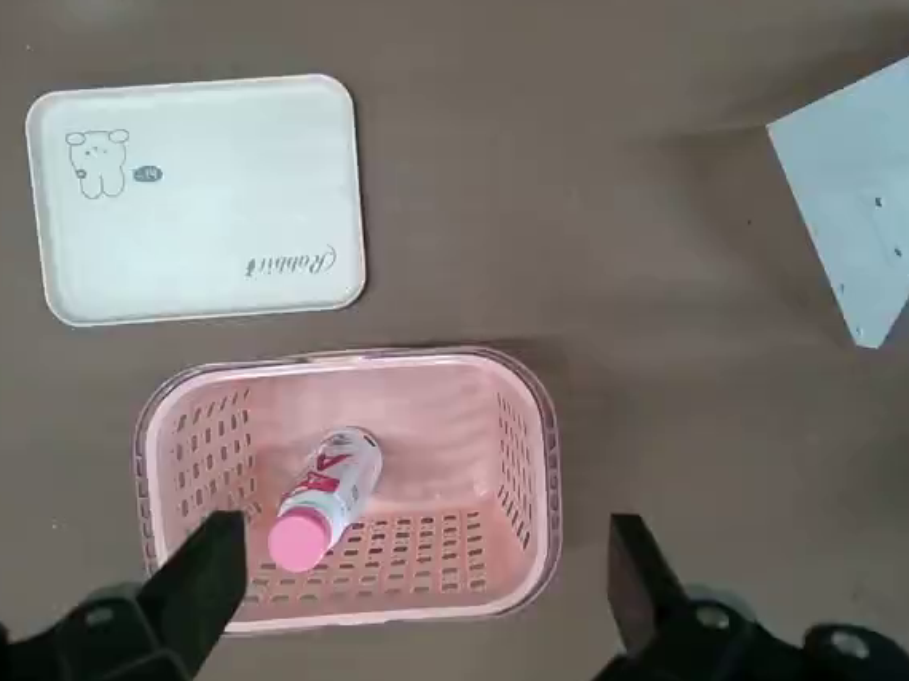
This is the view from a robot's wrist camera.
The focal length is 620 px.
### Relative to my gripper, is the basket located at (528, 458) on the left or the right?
Right, as far as I can tell.

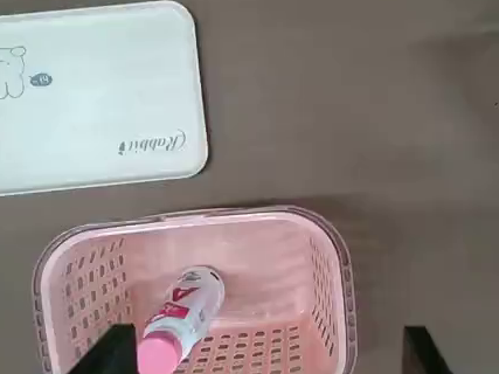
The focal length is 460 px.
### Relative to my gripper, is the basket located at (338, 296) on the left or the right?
Right, as far as I can tell.

